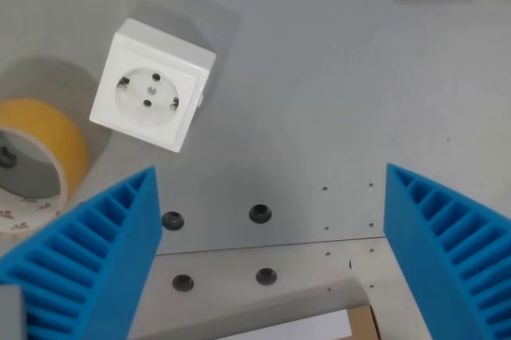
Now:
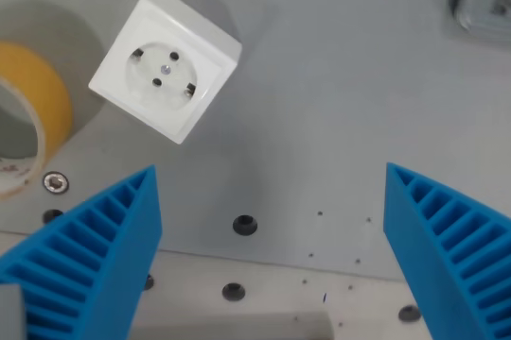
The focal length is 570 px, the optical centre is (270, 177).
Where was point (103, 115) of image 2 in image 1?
[114, 144]
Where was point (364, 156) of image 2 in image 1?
[351, 127]
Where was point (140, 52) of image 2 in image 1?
[126, 80]
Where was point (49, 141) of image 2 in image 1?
[69, 174]
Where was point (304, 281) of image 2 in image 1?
[327, 254]
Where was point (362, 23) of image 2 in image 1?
[317, 8]
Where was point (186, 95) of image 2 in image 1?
[173, 108]
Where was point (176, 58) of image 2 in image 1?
[158, 78]
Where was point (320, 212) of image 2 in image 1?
[324, 188]
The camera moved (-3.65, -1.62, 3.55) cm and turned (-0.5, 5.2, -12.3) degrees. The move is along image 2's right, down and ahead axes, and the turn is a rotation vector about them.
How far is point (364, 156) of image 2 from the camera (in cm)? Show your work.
In image 1: (351, 127)
Lens distortion: small
Without the rotation = (351, 127) rotated by (0.5, -5.2, 12.3) degrees = (308, 135)
Disparity in x = 308 − 364 = -56 px
Pixels from centre = 308 − 270 = 38 px
Depth = (focal length × move right − pixels from centre × move ahead) ÷ disparity = (570 × (-3.65) − 38 × 3.55) ÷ (-56) = (-2080.5 − 134.9) ÷ (-56) = -2215.4 ÷ (-56) = 39.6 cm
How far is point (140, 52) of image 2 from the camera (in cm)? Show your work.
In image 1: (126, 80)
Lens distortion: small
Without the rotation = (126, 80) rotated by (0.5, -5.2, 12.3) degrees = (95, 37)
Disparity in x = 95 − 140 = -45 px
Pixels from centre = 95 − 270 = -175 px
Depth = (focal length × move right − pixels from centre × move ahead) ÷ disparity = (570 × (-3.65) − (-175) × 3.55) ÷ (-45) = (-2080.5 − (-621.25)) ÷ (-45) = -1459.25 ÷ (-45) = 32.4 cm
